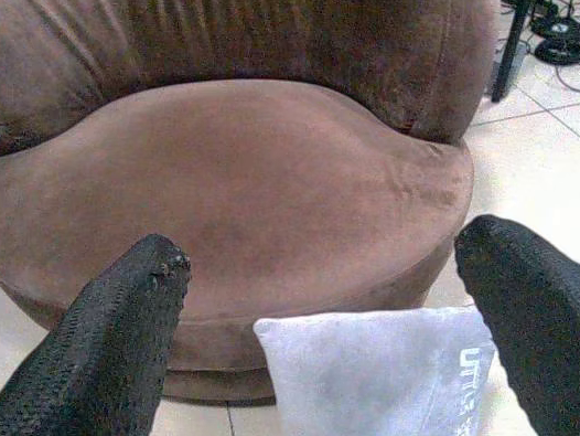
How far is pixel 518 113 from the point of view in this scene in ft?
4.52

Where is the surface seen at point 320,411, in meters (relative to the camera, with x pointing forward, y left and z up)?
(0.504, -0.034, -0.218)

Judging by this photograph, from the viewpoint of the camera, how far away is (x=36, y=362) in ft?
0.21

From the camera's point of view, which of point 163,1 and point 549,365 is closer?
point 549,365

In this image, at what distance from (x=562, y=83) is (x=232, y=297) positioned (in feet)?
4.77

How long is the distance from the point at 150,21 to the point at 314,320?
0.60 m

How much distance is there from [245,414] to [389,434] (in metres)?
0.36

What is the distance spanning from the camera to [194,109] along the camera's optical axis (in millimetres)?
753

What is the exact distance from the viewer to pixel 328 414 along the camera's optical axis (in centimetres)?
50.2

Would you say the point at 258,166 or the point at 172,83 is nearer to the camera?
the point at 258,166

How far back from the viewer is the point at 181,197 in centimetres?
58.9

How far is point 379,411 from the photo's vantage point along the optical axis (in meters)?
0.49

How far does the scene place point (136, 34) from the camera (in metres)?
0.80

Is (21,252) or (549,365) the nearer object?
(549,365)

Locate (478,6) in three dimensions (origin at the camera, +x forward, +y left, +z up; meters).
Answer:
(0.590, -0.246, 0.277)

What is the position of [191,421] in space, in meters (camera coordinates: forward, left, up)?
(0.783, 0.173, -0.356)

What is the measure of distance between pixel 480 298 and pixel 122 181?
591mm

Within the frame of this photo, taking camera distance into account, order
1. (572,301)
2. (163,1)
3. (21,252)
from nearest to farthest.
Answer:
(572,301), (21,252), (163,1)

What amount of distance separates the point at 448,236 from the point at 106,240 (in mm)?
448

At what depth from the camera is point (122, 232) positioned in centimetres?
56.3

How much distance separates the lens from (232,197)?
587mm

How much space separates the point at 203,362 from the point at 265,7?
0.59 m

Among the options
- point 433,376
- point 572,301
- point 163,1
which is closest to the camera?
point 572,301
